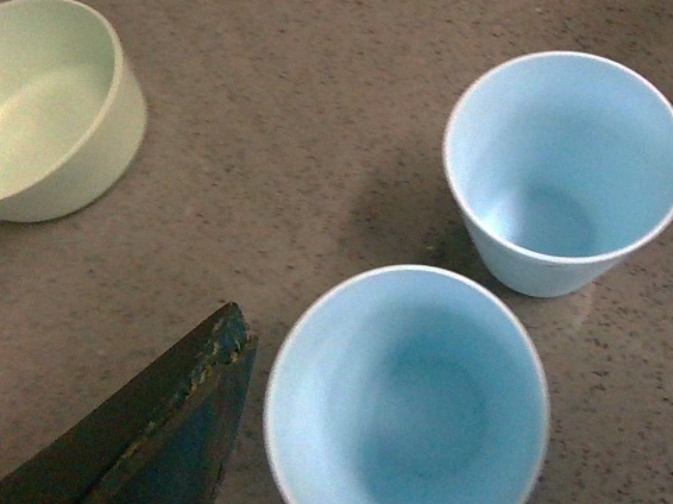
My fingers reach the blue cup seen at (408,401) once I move 0.01m left, 0.12m down and 0.08m forward.
